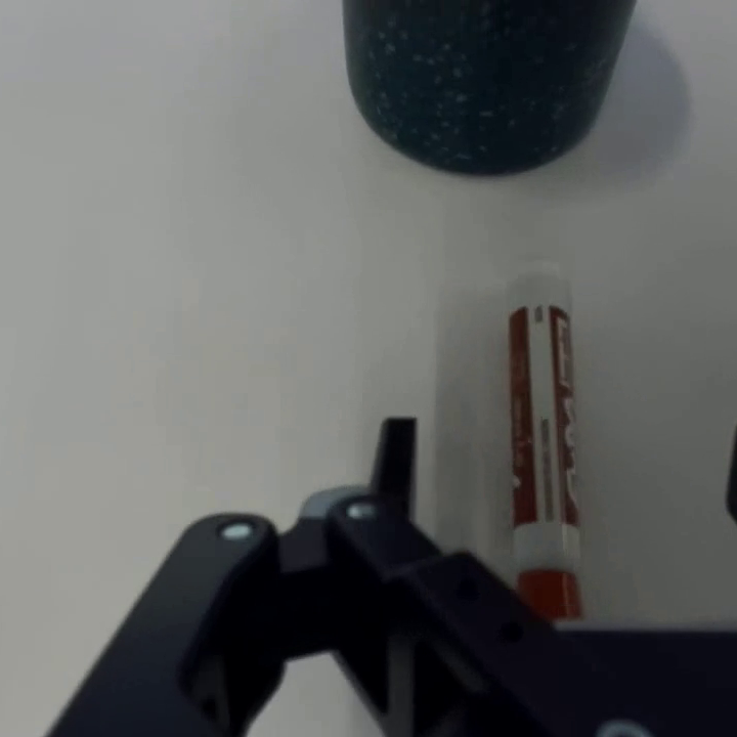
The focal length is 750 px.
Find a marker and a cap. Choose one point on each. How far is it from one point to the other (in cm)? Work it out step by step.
Marker: pixel (544, 459), depth ≈ 20.1 cm
Cap: pixel (548, 587), depth ≈ 18.4 cm
Gap in the image plane ≈ 3.0 cm
Depth gap = 20.1 - 18.4 = 1.7 cm
Total distance = sqrt(gap in the image plane^2 + depth gap^2) = sqrt(3.0^2 + 1.7^2) = 3.4 cm
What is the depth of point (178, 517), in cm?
19.4
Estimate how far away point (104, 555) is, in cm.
18.8
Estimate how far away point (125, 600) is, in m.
0.183
